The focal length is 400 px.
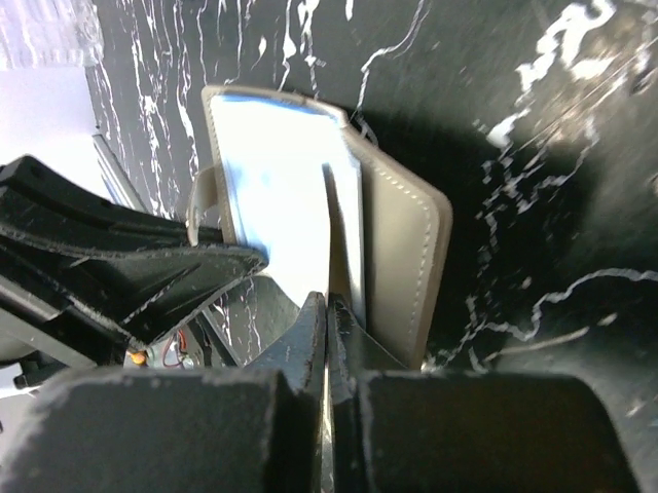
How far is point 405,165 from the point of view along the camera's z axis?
0.130 m

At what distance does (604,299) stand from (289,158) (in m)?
0.123

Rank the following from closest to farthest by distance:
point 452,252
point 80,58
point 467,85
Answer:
point 467,85
point 452,252
point 80,58

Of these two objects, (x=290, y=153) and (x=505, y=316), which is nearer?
(x=505, y=316)

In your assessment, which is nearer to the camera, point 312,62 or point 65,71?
point 312,62

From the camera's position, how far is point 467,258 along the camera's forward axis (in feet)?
0.400

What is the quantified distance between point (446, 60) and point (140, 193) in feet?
1.441

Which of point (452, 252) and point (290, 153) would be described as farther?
point (290, 153)

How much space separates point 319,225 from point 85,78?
0.529m

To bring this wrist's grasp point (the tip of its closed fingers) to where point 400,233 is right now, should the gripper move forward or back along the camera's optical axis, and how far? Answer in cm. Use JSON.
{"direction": "back", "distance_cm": 2.8}

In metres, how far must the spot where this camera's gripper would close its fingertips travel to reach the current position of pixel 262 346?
0.159

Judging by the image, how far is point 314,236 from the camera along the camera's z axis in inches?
6.95

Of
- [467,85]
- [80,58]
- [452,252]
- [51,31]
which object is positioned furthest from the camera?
[80,58]

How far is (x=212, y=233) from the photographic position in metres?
0.217

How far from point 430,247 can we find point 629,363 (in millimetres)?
54

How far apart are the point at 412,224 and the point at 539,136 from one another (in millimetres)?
39

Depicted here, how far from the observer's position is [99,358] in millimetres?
201

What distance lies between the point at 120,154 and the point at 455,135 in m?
0.476

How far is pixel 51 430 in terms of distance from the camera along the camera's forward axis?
3.1cm

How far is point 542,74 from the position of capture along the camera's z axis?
89 mm

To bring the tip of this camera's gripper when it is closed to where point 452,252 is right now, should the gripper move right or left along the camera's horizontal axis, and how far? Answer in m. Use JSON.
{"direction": "right", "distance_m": 0.039}

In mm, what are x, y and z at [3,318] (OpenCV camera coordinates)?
(-139, 29, 168)

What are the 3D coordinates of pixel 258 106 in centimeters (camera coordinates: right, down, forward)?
(-3.2, -6.1, 17.0)

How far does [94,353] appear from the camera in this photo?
0.200 meters

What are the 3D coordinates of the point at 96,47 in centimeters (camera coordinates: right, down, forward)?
(-23.3, -20.0, 39.1)

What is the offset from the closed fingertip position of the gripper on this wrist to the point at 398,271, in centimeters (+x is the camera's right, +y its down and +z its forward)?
(2.2, -1.3, -2.4)

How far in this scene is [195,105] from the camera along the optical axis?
252 millimetres
